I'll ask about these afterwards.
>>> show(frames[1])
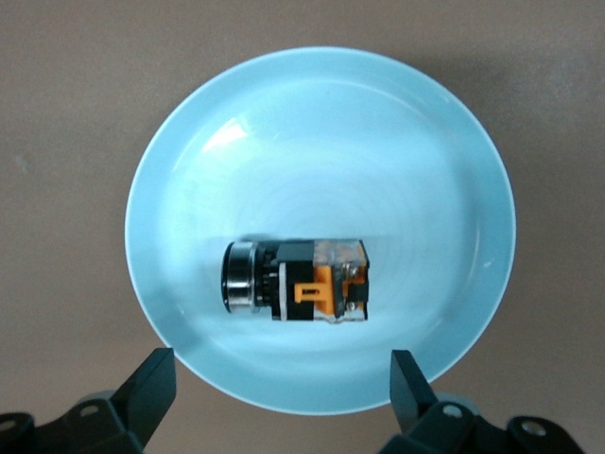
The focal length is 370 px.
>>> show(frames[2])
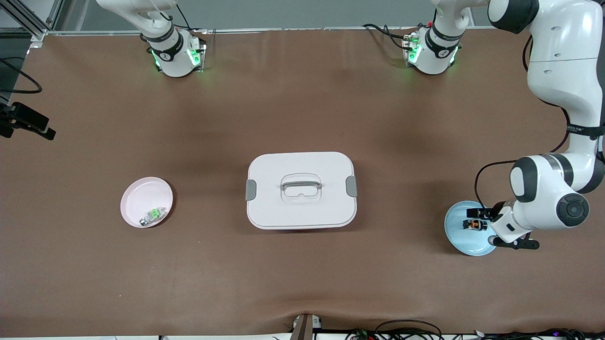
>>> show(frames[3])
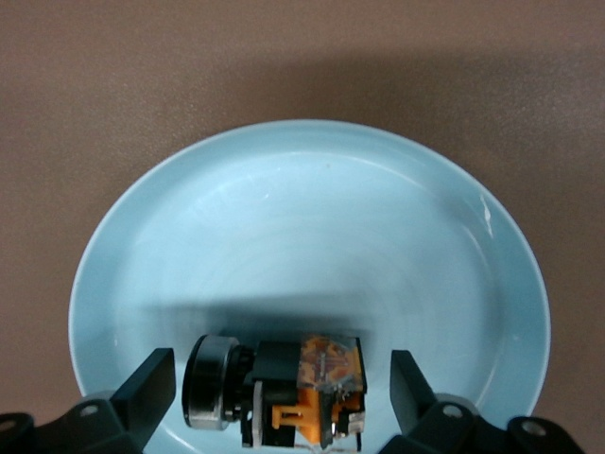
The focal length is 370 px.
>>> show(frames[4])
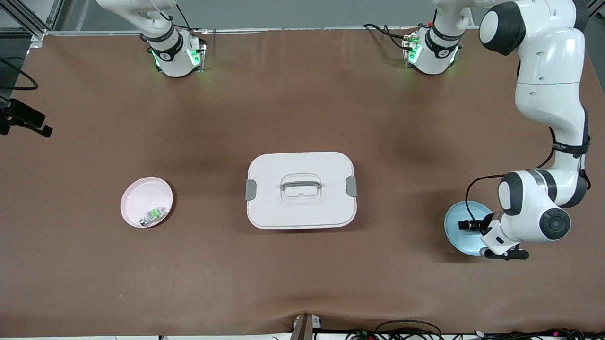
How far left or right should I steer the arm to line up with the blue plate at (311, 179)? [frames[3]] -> Estimate: 1.3 centimeters right.
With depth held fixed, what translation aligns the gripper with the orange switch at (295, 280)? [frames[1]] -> Correction is 0.6 centimeters right and 4.1 centimeters up.
